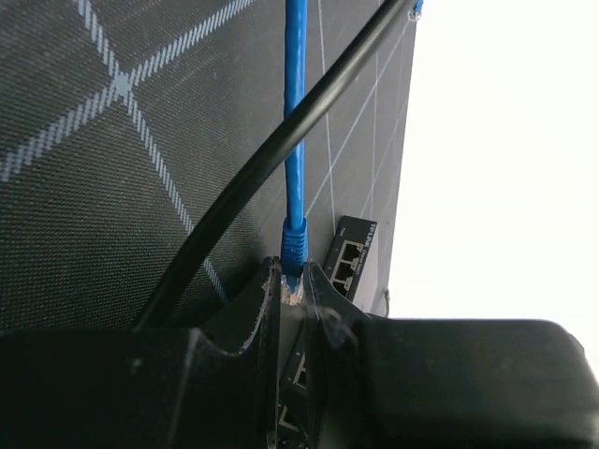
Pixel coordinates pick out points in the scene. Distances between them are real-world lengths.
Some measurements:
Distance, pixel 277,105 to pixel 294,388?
12.9 cm
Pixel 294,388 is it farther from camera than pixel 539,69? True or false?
false
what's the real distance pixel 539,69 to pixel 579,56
3.6 cm
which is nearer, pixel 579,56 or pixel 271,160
pixel 271,160
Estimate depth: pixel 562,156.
47.0 cm
